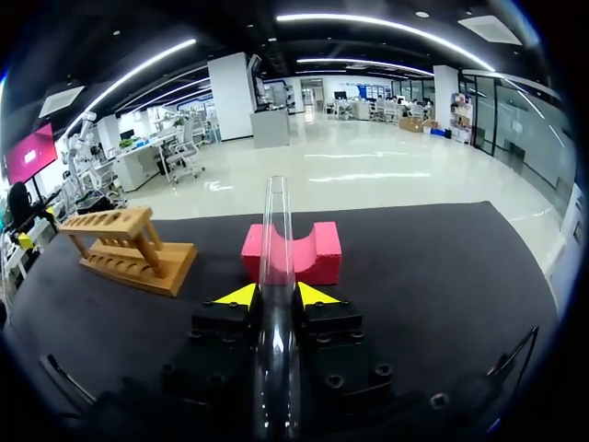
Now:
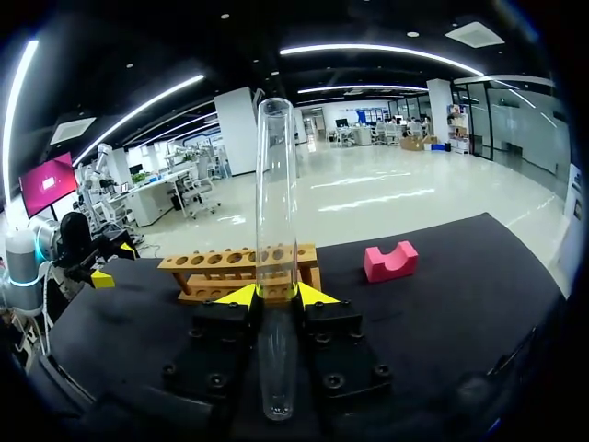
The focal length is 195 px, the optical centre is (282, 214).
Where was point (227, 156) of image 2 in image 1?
[218, 121]
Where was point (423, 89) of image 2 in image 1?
[429, 74]
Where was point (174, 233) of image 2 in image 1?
[156, 198]
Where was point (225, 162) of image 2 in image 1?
[216, 127]
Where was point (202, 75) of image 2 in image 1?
[194, 40]
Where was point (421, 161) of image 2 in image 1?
[419, 144]
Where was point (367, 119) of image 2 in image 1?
[368, 95]
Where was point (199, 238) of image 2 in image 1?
[182, 203]
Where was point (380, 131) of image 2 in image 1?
[379, 108]
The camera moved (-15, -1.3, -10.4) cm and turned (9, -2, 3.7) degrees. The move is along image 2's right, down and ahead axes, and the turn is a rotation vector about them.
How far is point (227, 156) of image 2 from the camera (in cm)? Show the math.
Match in image 1: (218, 121)
Lens distortion: too large to triangulate
Depth by eye ≈ 493.9 cm
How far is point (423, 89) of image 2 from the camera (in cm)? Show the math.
Match in image 1: (429, 74)
Lens distortion: too large to triangulate
Depth by eye ≈ 414.6 cm
